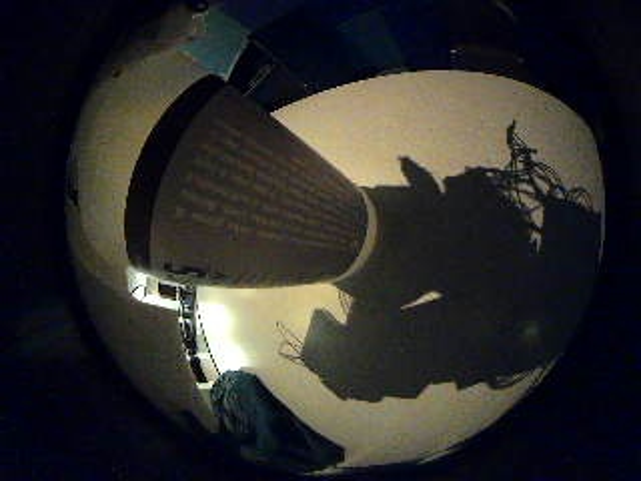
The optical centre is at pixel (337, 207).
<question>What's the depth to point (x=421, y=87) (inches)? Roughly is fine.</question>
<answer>Point (x=421, y=87) sits about 5 inches away.</answer>
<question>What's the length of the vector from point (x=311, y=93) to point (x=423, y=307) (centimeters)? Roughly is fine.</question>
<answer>About 101 centimeters apart.</answer>
